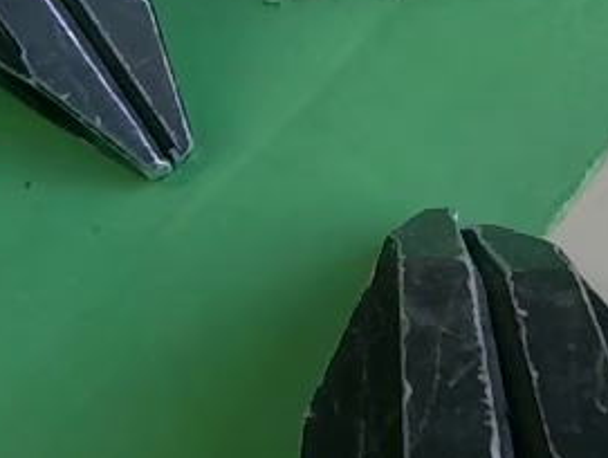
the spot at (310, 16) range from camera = 122 millimeters.
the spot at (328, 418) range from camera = 68 millimeters.
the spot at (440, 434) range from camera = 62 millimeters.
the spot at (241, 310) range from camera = 103 millimeters.
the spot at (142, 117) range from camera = 108 millimeters.
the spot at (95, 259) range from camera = 107 millimeters.
